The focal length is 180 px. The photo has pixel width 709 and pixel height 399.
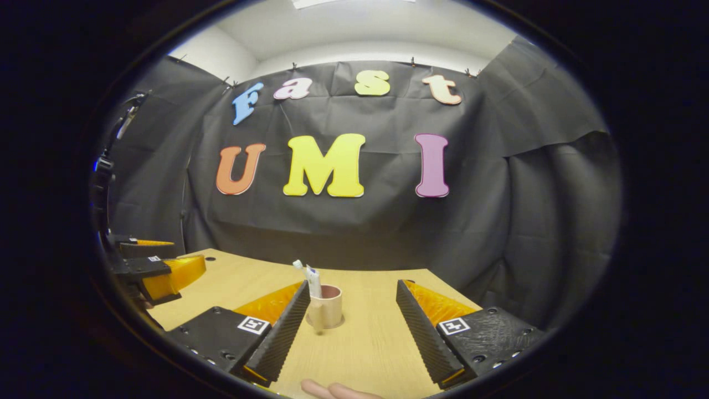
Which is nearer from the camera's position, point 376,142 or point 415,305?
point 415,305

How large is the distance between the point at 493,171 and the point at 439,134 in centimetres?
34.0

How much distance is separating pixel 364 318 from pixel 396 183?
0.566 meters

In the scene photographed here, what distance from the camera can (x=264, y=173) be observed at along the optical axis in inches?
31.32

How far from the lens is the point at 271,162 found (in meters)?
0.803

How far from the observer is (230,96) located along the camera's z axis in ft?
3.079

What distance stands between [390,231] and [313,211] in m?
0.338

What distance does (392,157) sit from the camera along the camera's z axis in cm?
72.0

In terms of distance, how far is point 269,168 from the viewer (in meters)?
0.798

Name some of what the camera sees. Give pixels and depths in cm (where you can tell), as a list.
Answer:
- toothpaste tube [313, 281]: 31.1 cm
- wooden tabletop [365, 343]
- round coaster [340, 323]: 34.5 cm

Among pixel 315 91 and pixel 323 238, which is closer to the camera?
pixel 323 238

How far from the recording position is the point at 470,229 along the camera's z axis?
669 mm

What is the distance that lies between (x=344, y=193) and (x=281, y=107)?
2.405ft

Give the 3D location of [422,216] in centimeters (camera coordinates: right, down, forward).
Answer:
(27.6, 6.3, 69.6)

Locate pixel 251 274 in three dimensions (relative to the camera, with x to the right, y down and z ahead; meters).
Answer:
(-0.411, 0.314, 0.556)

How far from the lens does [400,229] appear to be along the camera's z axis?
71.0 centimetres

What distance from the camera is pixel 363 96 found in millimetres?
801

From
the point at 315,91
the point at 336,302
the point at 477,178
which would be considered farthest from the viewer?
the point at 315,91
